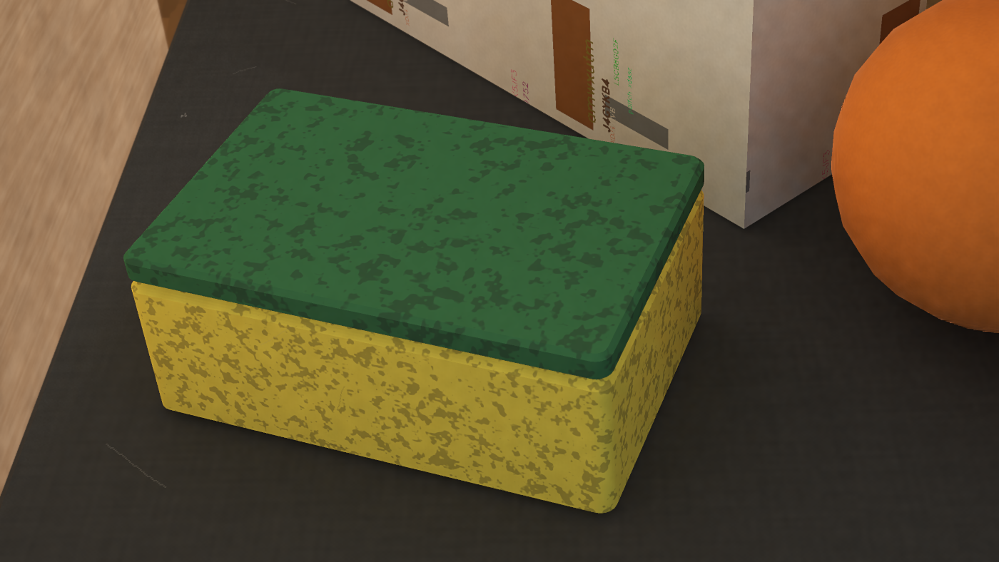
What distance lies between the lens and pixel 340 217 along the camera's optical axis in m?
0.304

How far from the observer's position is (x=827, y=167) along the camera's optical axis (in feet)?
1.210

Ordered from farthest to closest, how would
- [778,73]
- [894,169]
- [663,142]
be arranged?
[663,142] > [778,73] > [894,169]

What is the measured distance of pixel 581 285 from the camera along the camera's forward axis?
283 millimetres

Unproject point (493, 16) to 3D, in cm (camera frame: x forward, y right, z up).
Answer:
(39.7, -0.2, 6.6)

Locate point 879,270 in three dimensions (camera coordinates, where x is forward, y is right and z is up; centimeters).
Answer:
(31.5, 7.5, 0.2)

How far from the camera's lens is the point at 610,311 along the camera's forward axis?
0.909ft

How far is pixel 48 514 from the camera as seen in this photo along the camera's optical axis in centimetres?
30.4

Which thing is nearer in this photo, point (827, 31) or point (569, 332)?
point (569, 332)

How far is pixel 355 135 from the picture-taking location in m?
0.325

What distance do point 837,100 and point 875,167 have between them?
0.060 metres

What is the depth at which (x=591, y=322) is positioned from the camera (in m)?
0.275

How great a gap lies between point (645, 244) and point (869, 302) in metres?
0.070

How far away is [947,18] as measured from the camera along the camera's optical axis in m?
0.304

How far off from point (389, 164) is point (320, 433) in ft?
0.180

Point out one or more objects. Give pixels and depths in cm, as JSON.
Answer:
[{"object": "sponge", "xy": [428, 292], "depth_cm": 28.4}]

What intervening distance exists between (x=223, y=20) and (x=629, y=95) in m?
0.137

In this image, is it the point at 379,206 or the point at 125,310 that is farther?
the point at 125,310
